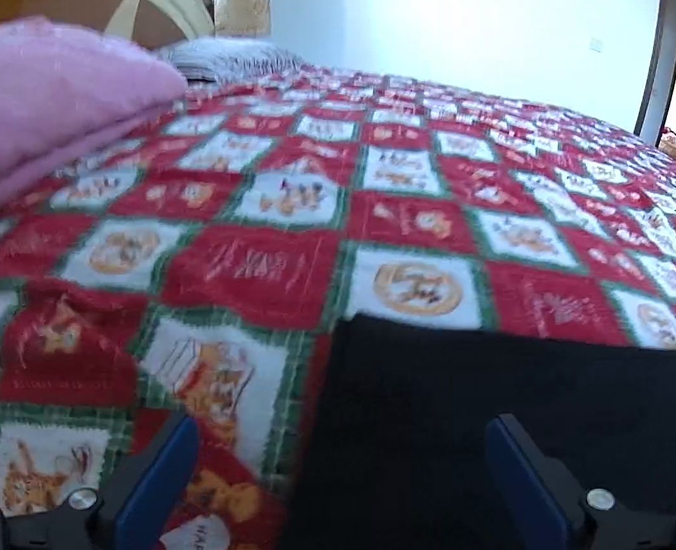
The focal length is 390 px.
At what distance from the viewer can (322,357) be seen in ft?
0.586

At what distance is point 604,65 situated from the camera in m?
1.771

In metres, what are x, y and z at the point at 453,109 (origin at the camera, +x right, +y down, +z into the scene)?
(0.249, -0.365, 0.773)

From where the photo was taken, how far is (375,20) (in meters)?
1.910

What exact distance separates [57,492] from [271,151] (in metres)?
0.381

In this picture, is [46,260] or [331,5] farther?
[331,5]

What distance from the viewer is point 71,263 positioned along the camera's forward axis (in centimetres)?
22.0

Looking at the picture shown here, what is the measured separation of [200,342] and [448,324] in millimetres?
127

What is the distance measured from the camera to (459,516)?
11.3 cm

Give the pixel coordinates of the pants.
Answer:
(479, 451)

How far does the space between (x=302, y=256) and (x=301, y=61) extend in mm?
1340

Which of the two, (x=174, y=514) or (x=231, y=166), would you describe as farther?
(x=231, y=166)

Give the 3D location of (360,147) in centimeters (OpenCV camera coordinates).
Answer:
(2.6, -15.3, 45.2)

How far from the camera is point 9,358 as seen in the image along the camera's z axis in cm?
15.7

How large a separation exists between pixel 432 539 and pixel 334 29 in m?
2.410

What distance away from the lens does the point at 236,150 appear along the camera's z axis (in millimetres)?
414

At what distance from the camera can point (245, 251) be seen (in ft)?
0.798

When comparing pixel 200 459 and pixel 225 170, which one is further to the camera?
pixel 225 170
